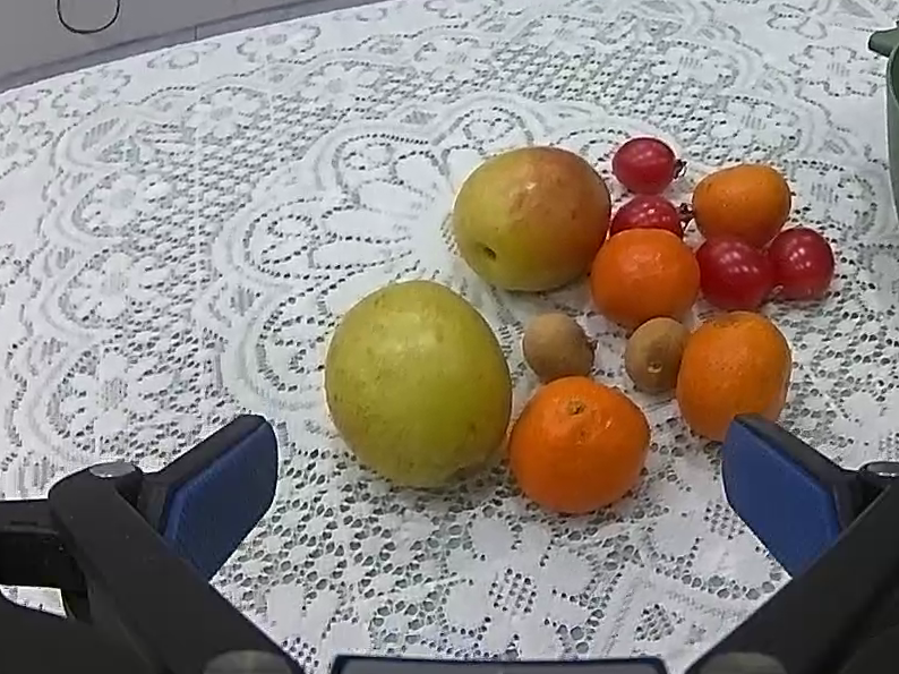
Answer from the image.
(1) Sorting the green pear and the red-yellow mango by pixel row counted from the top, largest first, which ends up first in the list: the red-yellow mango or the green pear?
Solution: The green pear
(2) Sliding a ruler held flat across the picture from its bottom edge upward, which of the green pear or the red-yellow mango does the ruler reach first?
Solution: The green pear
